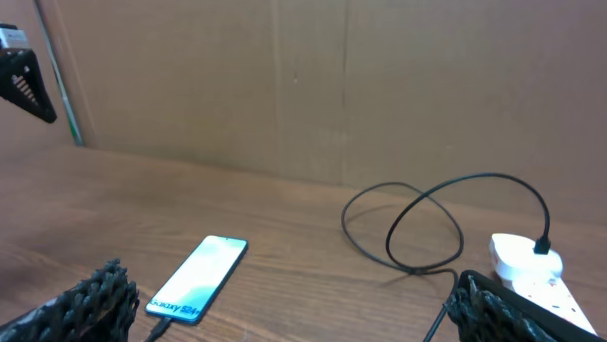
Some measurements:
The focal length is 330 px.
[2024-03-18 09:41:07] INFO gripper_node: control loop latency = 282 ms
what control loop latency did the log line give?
282 ms

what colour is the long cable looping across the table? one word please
black

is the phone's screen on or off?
the screen is lit up.

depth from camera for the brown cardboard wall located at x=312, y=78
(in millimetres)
631 millimetres.

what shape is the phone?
it's a flat rectangle with slightly rounded corners.

